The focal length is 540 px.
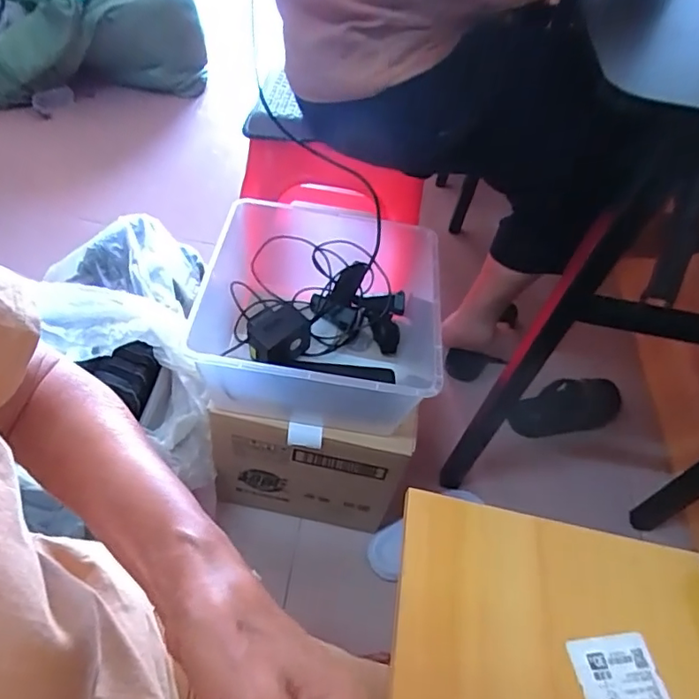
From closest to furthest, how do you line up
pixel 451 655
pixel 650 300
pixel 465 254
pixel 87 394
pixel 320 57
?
1. pixel 87 394
2. pixel 451 655
3. pixel 650 300
4. pixel 320 57
5. pixel 465 254

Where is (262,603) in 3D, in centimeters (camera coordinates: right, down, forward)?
(-3.6, 10.4, 22.6)

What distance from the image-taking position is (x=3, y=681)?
20.6cm

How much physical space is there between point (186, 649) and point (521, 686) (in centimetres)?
27.2

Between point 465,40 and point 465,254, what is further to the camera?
point 465,254

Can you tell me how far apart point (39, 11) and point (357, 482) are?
1640mm

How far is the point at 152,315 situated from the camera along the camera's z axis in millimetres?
746

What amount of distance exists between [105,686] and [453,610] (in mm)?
230

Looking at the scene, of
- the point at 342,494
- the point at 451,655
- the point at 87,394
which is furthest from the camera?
the point at 342,494

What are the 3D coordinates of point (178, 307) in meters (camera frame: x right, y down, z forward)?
(-0.266, -0.065, 0.818)

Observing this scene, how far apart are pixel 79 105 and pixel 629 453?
6.348 feet

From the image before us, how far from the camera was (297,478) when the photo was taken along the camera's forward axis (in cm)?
82.7

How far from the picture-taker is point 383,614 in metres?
0.890

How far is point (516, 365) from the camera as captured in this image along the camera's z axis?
768 millimetres

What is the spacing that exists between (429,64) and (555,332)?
386 mm

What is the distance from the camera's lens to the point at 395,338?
0.834 meters

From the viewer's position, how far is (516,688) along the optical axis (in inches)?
14.99

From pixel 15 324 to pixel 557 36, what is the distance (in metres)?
0.666

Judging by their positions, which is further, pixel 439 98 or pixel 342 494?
pixel 342 494

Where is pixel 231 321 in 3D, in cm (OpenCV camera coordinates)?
(-17.8, -4.3, 80.1)

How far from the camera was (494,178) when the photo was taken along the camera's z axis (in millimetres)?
894

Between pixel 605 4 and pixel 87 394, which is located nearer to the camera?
pixel 87 394

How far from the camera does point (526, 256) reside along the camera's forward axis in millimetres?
1076
